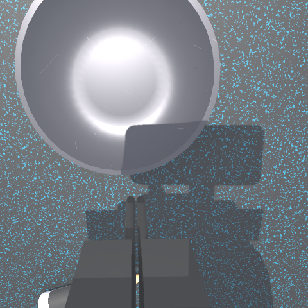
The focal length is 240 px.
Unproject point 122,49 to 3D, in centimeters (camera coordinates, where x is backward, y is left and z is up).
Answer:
(-13.6, 1.8, 6.0)

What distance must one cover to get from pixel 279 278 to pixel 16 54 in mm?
239

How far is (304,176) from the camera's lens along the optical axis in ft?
0.557

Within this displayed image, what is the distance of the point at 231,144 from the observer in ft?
0.527

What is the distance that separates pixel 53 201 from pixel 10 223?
1.57 inches

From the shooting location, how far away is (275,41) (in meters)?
0.142

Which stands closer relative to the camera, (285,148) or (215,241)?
(285,148)

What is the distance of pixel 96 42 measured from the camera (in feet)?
0.440

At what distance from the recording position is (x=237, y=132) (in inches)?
6.23

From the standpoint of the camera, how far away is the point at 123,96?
0.473 ft

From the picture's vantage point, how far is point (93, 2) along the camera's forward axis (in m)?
0.122

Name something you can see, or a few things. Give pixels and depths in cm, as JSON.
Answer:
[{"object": "bowl", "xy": [117, 79], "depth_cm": 14.1}]

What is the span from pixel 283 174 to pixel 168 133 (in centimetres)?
8.6

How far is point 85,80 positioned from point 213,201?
0.389 feet

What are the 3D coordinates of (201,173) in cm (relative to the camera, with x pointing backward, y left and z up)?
(-16.7, -3.2, -1.3)

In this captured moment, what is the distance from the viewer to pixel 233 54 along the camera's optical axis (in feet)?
0.470
